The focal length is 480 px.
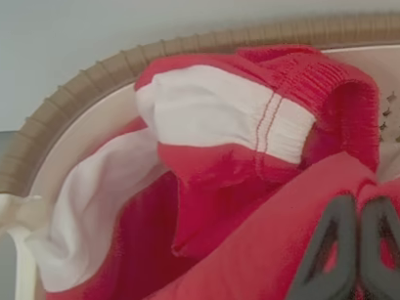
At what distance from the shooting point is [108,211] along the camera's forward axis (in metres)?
0.23

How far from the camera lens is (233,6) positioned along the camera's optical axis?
0.638ft

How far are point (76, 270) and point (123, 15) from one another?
0.10m

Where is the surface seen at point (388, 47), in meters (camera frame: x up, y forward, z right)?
(0.045, 0.196, 0.080)

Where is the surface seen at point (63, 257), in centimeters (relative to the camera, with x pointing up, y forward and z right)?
(-4.3, 22.0, -5.2)

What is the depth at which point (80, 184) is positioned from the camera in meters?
0.22

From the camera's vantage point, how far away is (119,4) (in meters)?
0.20

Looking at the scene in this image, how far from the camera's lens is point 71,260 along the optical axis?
0.22m

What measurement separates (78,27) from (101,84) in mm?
27

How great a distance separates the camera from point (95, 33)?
0.22m

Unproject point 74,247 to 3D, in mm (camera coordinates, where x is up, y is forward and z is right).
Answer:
(-39, 219, -48)

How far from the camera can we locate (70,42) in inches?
8.90

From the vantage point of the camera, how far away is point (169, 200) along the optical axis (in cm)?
22.3

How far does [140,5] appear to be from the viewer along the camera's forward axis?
19.8 cm
